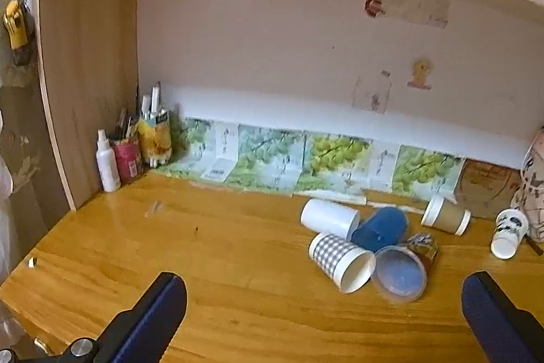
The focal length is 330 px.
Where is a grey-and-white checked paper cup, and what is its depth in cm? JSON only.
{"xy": [348, 263], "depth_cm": 43.7}
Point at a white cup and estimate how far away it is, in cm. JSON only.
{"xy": [513, 224], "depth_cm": 55.3}
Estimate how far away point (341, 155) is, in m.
0.73
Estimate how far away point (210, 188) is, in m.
0.66
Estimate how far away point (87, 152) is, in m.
0.55
